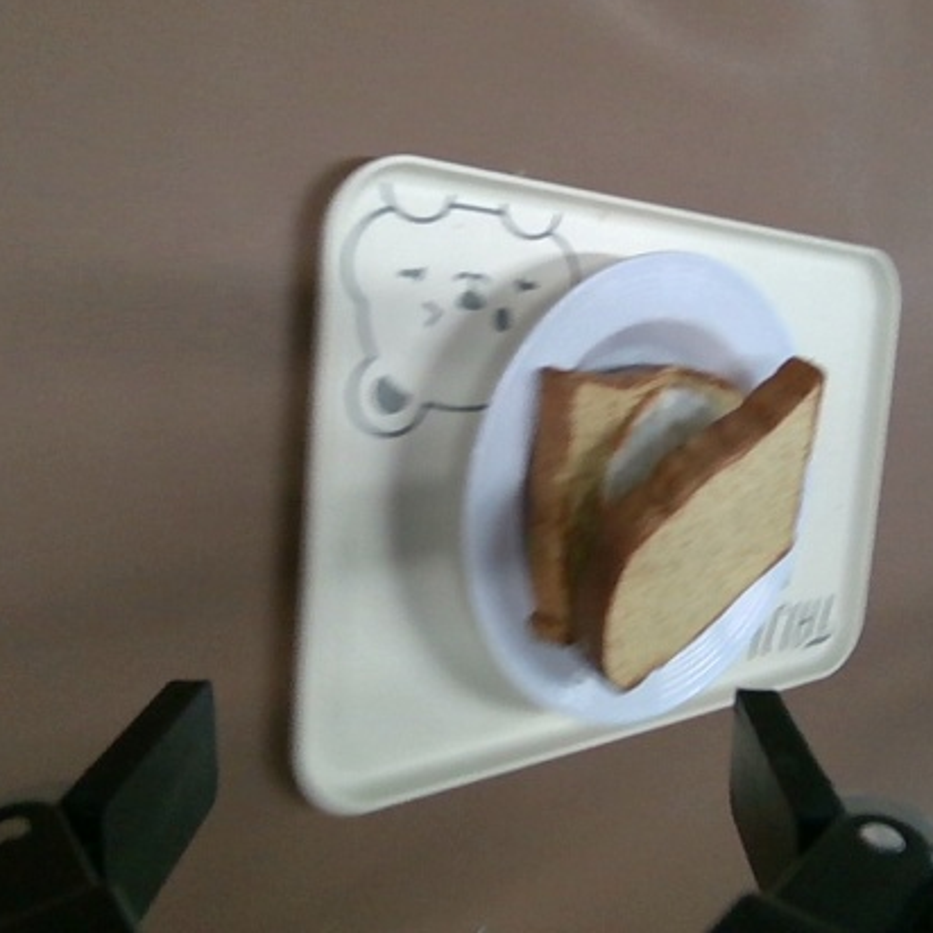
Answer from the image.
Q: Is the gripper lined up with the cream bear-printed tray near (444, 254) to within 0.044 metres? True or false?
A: false
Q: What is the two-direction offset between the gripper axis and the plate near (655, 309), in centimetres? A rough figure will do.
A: 7 centimetres to the right, 8 centimetres up
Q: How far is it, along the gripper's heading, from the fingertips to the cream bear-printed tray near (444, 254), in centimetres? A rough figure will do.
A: 21 centimetres
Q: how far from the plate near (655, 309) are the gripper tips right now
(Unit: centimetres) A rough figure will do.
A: 26 centimetres
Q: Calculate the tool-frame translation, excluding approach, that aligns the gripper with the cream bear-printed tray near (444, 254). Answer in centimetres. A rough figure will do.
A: 3 centimetres to the left, 10 centimetres up
